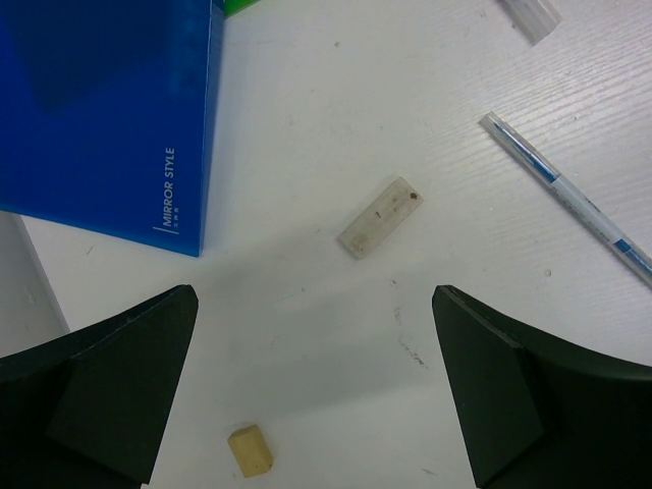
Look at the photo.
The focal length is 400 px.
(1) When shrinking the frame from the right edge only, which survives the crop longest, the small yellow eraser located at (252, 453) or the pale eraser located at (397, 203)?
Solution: The small yellow eraser.
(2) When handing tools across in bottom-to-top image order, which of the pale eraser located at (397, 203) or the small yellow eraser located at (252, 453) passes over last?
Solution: The pale eraser.
